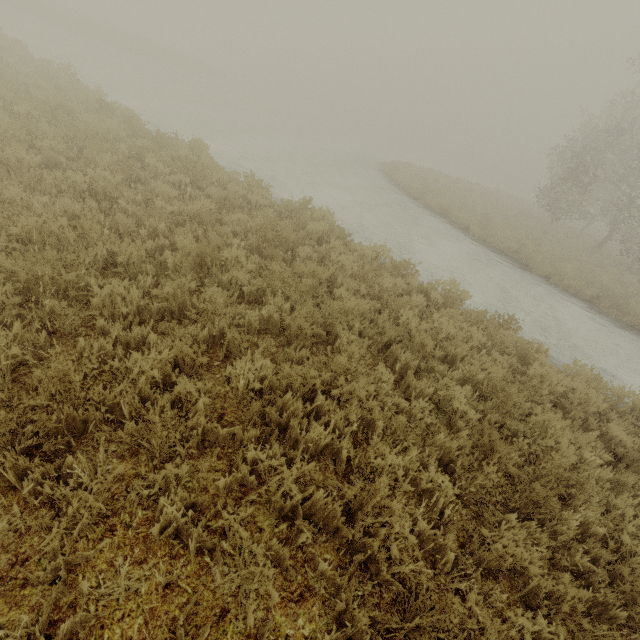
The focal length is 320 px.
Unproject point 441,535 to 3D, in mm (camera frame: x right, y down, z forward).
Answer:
(1204, 2135, 3170)

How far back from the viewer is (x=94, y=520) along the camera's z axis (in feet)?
8.05

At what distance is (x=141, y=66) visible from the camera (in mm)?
25797

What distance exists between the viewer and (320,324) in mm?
5285

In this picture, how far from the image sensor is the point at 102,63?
70.0ft

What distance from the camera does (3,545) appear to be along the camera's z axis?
2230 millimetres

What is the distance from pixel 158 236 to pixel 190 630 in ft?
18.0

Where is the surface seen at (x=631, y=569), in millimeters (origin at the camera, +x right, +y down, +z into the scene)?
(3306, 2648, 3396)

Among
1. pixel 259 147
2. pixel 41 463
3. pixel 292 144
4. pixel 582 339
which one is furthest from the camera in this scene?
pixel 292 144

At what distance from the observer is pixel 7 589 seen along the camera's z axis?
2.08 meters

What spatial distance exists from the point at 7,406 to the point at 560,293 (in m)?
15.5

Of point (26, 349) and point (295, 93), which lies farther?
point (295, 93)

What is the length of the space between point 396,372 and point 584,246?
25129mm

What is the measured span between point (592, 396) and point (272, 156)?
15.6 meters

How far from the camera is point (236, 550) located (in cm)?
249

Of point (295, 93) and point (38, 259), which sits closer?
point (38, 259)

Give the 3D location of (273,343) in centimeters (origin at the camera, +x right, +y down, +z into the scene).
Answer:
(-66, 34, 457)

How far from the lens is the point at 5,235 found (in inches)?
169

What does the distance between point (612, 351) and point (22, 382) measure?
13205 mm

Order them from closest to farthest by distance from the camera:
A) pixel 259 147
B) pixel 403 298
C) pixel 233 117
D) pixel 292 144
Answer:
1. pixel 403 298
2. pixel 259 147
3. pixel 292 144
4. pixel 233 117

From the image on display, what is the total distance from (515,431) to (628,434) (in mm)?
2674

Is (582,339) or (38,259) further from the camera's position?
(582,339)
